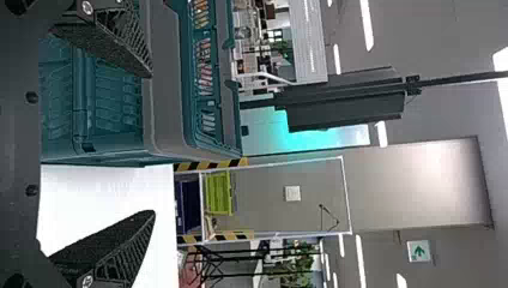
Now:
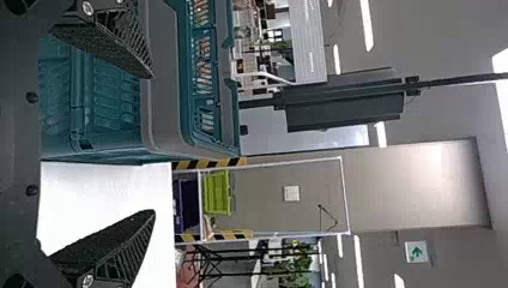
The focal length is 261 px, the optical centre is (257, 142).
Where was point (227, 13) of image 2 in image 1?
[227, 15]
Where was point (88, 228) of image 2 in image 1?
[88, 229]
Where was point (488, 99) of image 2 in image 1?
[489, 97]
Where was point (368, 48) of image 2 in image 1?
[368, 48]
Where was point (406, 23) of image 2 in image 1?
[407, 22]
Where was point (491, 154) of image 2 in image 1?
[493, 153]
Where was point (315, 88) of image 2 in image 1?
[316, 88]
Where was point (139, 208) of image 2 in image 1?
[139, 208]
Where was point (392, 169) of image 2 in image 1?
[393, 169]
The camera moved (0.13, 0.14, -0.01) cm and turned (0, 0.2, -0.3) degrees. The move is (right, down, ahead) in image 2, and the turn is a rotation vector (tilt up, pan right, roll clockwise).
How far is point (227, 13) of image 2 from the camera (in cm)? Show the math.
In image 1: (227, 15)
Lens distortion: small
Corrected for the turn = (227, 15) rotated by (0, -0.2, 0.3) degrees = (227, 15)
Shift in y = 15 - 13 = 2 px, too small to triangulate
Estimated depth: about 61.4 cm
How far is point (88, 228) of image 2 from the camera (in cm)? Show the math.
In image 1: (88, 229)
Lens distortion: small
Corrected for the turn = (88, 229) rotated by (0, -0.2, 0.3) degrees = (86, 228)
Shift in x = 86 - 88 = -2 px, too small to triangulate
Estimated depth: about 45.5 cm
